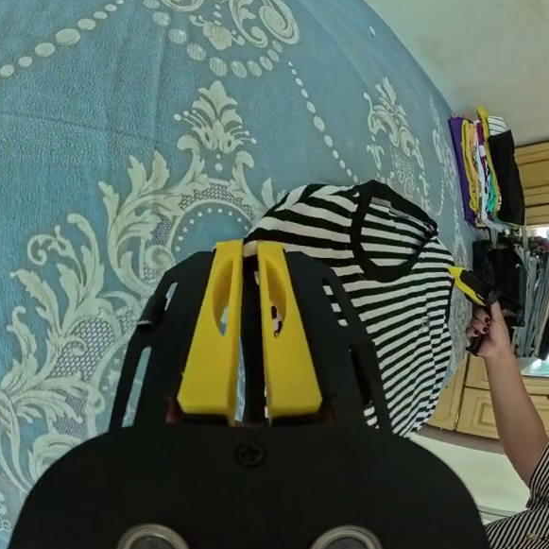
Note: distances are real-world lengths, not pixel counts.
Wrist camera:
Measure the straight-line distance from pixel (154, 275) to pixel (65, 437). 11.1 centimeters
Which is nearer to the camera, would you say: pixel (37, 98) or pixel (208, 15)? Pixel (37, 98)
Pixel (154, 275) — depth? 14.1 centimeters
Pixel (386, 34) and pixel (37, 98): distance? 63.2 centimeters
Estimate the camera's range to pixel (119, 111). 12.1 centimeters
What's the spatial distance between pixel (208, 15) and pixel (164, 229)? 19.3 centimeters
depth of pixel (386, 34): 38.9 centimeters
